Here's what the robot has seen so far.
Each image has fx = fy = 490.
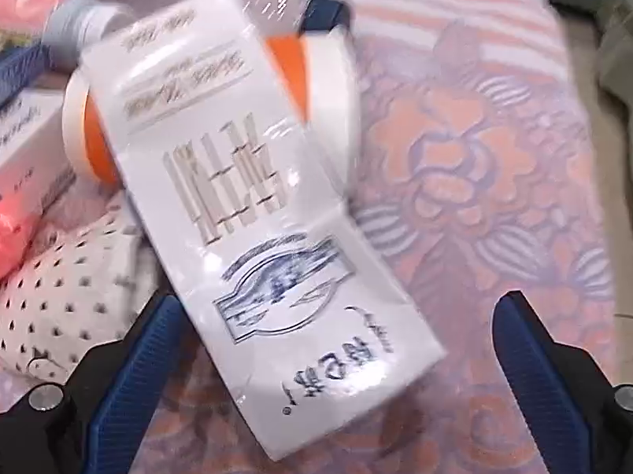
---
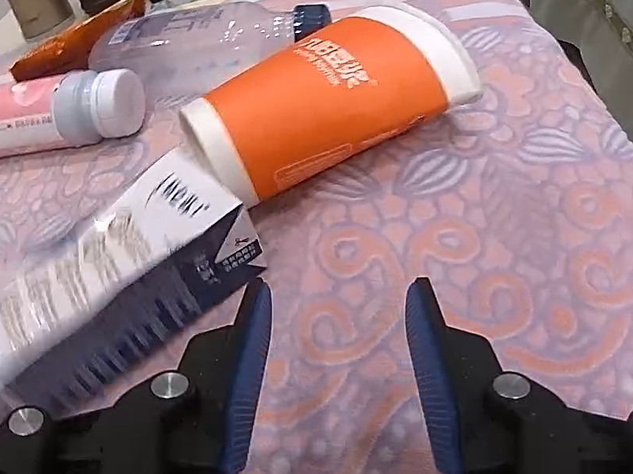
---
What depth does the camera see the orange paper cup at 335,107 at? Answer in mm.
191 mm.
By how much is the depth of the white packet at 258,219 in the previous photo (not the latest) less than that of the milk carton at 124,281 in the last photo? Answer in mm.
21 mm.
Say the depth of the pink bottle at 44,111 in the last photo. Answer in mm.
248 mm.
